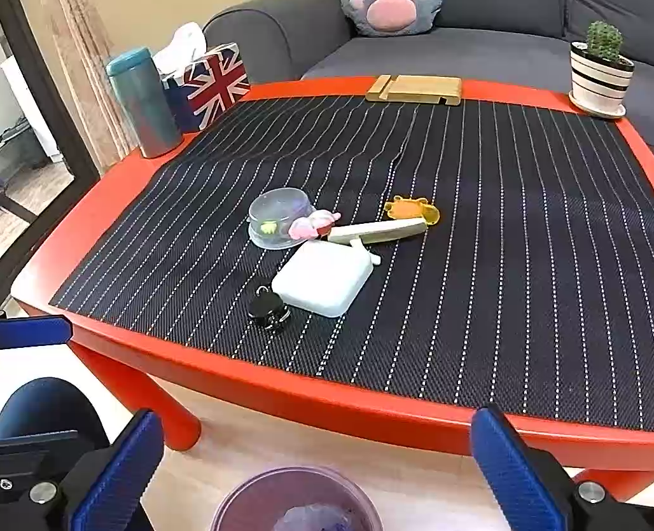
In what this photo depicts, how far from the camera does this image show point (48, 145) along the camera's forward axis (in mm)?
1947

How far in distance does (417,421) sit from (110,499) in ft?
0.547

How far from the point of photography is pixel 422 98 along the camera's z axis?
0.475 m

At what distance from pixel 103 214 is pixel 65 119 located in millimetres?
1344

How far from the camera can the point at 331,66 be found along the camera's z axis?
784 mm

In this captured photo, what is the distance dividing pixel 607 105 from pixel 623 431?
441 millimetres

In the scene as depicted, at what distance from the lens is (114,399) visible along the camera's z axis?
810mm

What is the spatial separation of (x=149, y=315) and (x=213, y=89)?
411 mm

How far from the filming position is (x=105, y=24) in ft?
3.607

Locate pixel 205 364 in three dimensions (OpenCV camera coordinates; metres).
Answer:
(-0.081, 0.064, 0.245)

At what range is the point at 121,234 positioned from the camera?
1.256ft

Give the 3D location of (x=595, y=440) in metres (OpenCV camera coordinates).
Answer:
(0.150, 0.092, 0.163)

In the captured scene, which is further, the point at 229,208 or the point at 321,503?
the point at 321,503

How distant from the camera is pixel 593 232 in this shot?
0.271 m

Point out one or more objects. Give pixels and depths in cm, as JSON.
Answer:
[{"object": "bin", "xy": [226, 528], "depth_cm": 40.0}]

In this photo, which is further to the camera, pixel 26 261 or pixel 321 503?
pixel 26 261

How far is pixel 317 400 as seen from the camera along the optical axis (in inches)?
8.51

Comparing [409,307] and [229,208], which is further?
[229,208]
